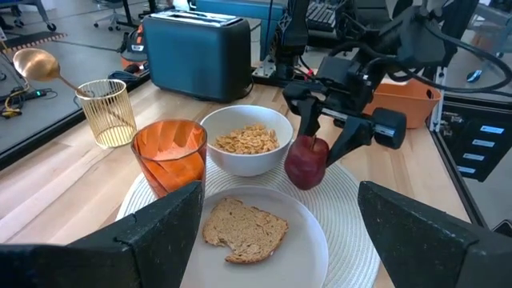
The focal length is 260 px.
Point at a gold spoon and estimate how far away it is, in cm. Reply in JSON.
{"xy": [36, 64], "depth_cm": 38.8}
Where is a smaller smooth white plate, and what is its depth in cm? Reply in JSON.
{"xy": [294, 268], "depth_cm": 29.8}
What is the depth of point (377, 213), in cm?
9.2
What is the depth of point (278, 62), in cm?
70.9
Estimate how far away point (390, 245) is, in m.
0.085
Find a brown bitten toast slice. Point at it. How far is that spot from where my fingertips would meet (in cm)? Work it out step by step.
Where the fingertips would meet: at (282, 191), depth ≈ 11.0 cm
Brown bitten toast slice: at (242, 227), depth ≈ 33.0 cm
Ahead = object depth − fingertip depth = 33.0 − 11.0 = 22.0 cm
Right of the fingertips ≈ -3.0 cm
Down from the fingertips ≈ 8.4 cm
Straight-line distance = √(ahead² + right² + down²) = √(22.0² + (-3.0)² + 8.4²) = 23.7 cm
